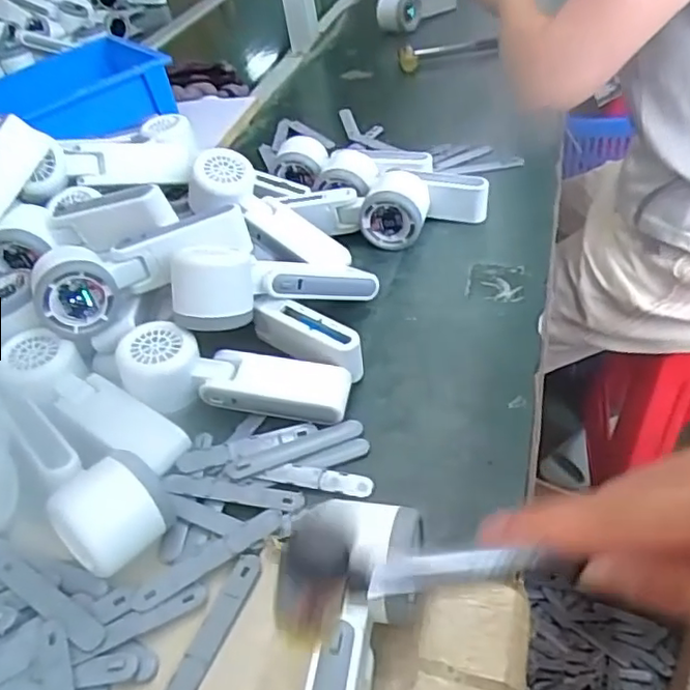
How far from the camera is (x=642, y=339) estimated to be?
2.697ft

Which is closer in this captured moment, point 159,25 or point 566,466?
point 566,466

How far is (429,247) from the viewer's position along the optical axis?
59.7 centimetres

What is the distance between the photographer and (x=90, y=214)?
0.508 m

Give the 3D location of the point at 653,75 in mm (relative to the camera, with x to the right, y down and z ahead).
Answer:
(333, -292, 697)

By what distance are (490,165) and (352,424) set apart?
1.231 ft

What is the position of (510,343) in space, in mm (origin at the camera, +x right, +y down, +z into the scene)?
(127, -1, 495)

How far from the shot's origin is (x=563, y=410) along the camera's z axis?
1300 mm

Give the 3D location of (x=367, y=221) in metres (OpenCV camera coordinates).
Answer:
(0.021, -0.114, 0.595)

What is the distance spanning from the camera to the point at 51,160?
1.868 ft

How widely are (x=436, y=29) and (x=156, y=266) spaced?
0.797 m

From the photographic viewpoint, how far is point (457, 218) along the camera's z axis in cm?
62.1

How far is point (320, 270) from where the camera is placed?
1.821ft

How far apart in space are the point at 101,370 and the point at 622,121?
4.283ft

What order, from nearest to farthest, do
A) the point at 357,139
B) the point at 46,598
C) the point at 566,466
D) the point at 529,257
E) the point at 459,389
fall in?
the point at 46,598
the point at 459,389
the point at 529,257
the point at 357,139
the point at 566,466

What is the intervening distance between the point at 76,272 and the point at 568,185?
81.7 centimetres

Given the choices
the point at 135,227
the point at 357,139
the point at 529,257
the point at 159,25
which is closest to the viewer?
the point at 135,227

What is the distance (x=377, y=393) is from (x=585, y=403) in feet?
3.135

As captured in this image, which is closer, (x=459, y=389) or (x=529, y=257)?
(x=459, y=389)

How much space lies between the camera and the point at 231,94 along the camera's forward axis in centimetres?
90.3

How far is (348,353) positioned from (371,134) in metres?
0.413

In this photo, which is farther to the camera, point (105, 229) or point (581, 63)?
point (581, 63)

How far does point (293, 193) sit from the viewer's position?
633mm
